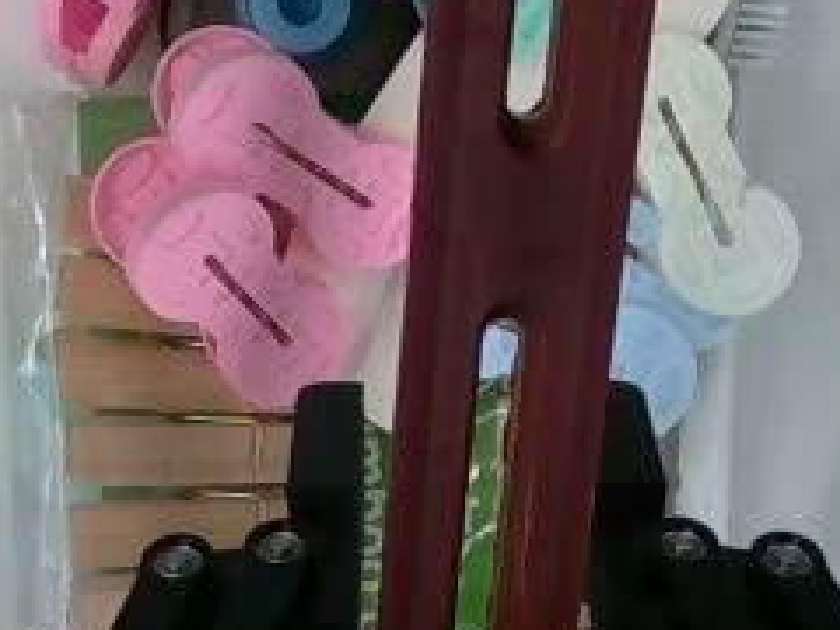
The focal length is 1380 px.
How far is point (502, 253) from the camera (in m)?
0.12
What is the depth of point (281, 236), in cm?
21.9
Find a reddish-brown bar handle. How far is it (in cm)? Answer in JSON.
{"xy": [533, 225], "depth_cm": 11.8}
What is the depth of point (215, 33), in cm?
21.4
